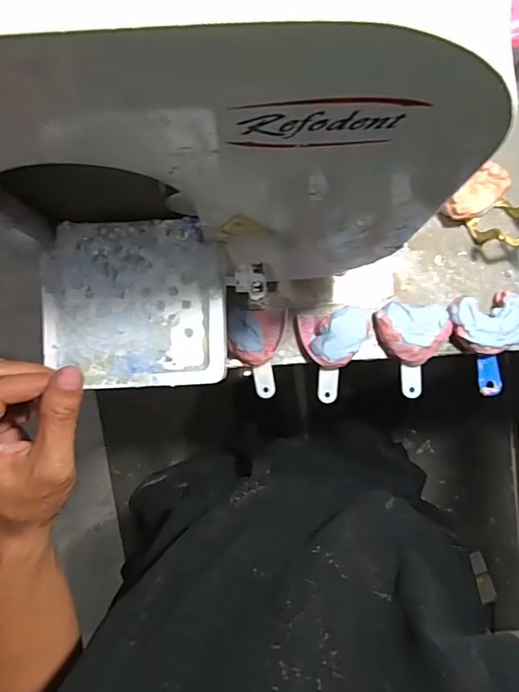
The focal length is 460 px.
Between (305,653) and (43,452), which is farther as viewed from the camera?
(43,452)

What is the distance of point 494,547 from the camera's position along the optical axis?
1343 millimetres

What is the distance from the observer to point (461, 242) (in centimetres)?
49.8

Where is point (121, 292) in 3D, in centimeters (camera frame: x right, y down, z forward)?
(-9.9, -3.8, 33.0)

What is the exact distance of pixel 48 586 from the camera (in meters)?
0.322

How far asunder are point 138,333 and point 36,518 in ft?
0.436

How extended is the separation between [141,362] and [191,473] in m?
0.281

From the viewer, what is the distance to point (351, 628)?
273 mm

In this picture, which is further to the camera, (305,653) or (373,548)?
(373,548)

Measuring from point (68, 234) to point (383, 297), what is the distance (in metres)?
0.325

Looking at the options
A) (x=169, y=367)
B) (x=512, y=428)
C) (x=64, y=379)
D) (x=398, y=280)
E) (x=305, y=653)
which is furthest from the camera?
(x=512, y=428)

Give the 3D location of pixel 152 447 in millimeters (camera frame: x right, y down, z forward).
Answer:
(-312, 297, 1349)

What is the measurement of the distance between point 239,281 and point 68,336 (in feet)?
0.419

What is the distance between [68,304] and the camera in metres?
0.329

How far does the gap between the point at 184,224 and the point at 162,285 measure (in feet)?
0.155

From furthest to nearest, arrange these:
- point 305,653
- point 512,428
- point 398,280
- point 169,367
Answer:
point 512,428
point 398,280
point 169,367
point 305,653

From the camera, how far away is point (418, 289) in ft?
1.639

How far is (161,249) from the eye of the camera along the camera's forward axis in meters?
0.332

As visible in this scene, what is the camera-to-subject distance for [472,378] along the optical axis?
1.340 meters

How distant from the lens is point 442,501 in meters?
1.380

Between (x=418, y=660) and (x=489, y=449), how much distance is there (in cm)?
127.2

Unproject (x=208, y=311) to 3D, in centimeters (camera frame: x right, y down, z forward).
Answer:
(-3.6, -2.5, 32.8)

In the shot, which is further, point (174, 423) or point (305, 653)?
point (174, 423)
